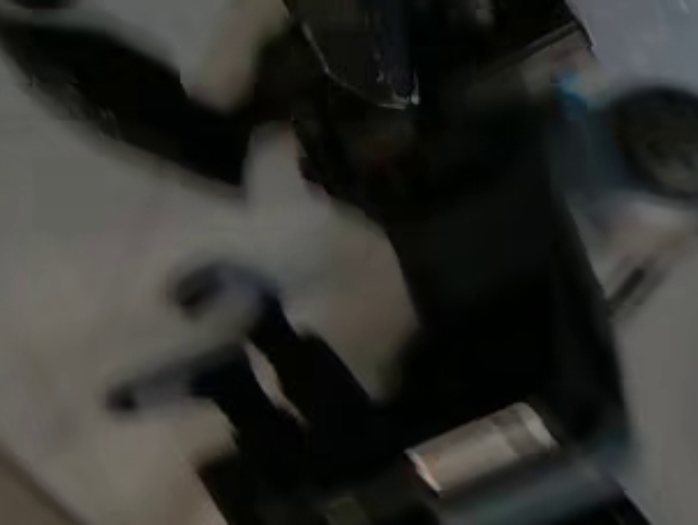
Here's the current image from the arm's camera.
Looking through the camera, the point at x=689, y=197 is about 31.6 cm away.
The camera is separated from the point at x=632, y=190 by 31.2 cm.
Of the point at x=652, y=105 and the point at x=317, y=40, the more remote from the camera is the point at x=652, y=105.
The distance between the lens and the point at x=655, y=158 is 31.2 cm.
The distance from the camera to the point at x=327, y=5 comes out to 8.5 cm.
